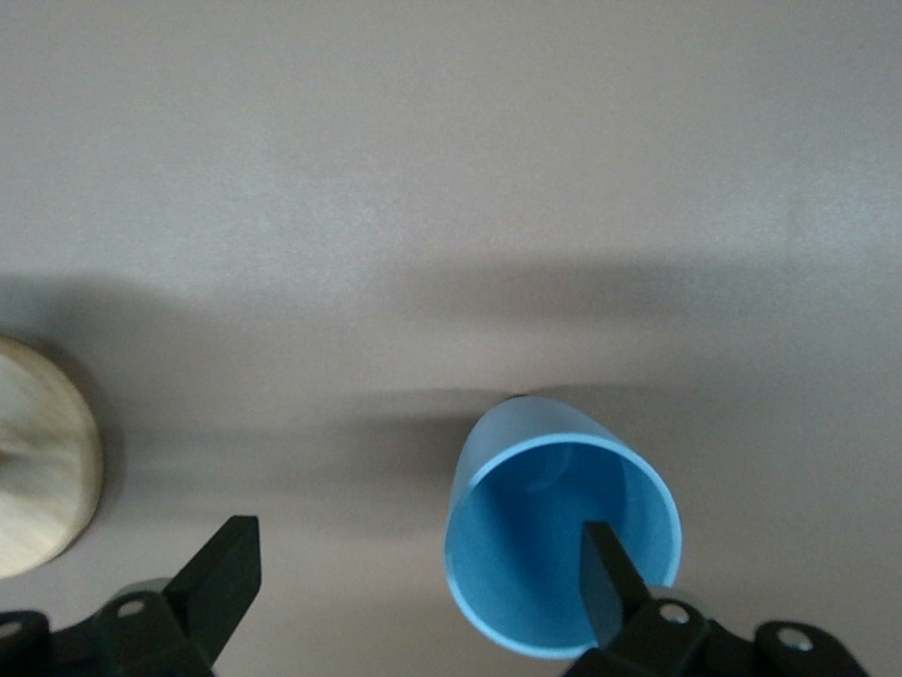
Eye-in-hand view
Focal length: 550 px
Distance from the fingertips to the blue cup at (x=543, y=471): 5.1 inches.
